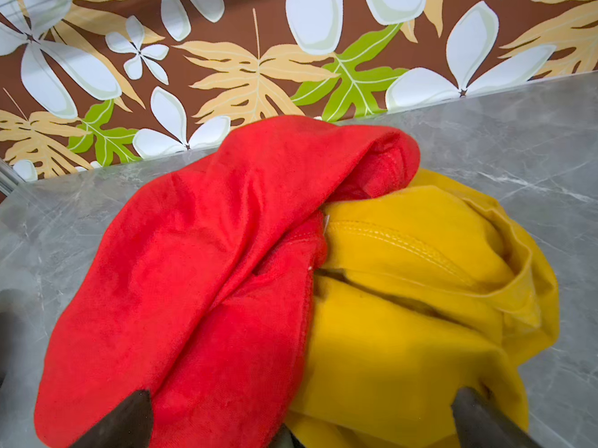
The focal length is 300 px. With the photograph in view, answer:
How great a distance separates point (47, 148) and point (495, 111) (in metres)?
0.852

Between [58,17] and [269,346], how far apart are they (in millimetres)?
602

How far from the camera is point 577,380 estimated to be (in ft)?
0.695

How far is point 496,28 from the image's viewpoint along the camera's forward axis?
0.419 metres

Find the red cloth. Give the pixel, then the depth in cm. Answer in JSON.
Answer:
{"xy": [196, 267], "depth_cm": 16.4}

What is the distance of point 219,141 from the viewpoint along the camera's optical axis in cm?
60.5

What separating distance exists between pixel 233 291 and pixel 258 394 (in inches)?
1.86

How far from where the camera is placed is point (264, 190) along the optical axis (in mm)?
162

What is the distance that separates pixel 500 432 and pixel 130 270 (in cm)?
18.5

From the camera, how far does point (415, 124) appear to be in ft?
1.461

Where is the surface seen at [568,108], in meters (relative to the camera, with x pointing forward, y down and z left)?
(0.383, -0.137, -0.340)

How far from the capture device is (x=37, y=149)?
0.672 metres

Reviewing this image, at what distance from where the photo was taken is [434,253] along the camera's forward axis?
14.1cm

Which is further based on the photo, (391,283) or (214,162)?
(214,162)

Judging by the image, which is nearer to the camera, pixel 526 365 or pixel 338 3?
pixel 526 365

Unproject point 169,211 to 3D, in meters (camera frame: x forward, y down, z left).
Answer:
(0.190, -0.007, 0.080)

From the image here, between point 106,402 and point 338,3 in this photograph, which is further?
point 338,3

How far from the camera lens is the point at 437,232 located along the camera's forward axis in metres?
0.143
